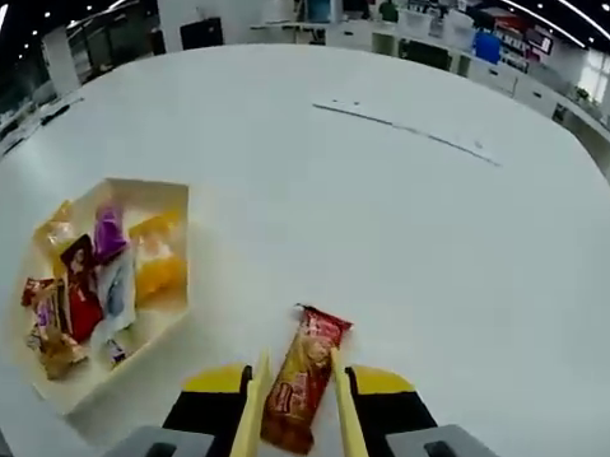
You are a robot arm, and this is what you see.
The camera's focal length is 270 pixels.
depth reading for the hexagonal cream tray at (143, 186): 21.4 centimeters
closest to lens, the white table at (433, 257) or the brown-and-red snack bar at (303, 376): the brown-and-red snack bar
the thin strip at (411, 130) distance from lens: 34.6 centimeters
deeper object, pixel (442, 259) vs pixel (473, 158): pixel (473, 158)
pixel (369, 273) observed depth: 18.8 centimeters
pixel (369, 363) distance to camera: 14.3 centimeters
